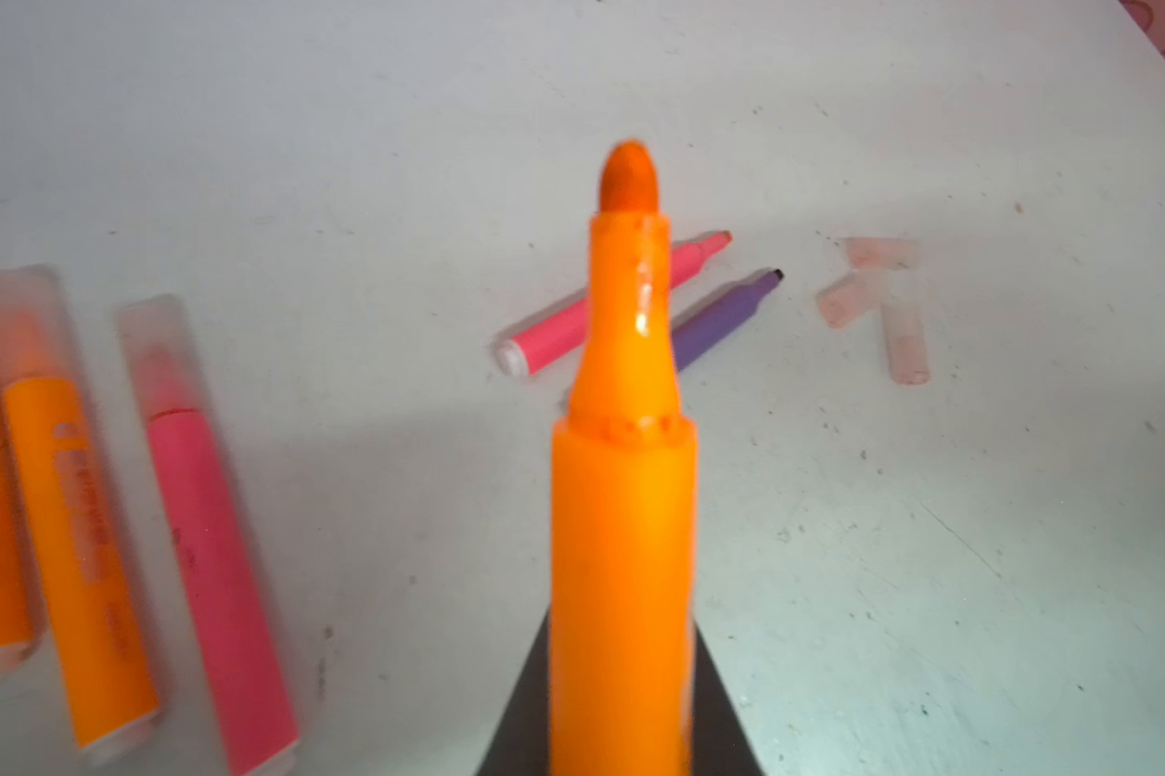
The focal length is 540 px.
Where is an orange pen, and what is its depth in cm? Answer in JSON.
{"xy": [108, 688], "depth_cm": 13.3}
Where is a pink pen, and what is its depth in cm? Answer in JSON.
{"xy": [252, 708], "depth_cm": 14.0}
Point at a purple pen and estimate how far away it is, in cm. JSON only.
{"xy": [701, 330], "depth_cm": 22.5}
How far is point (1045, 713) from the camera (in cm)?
21.5
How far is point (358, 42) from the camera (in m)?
0.248
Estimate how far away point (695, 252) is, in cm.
23.8
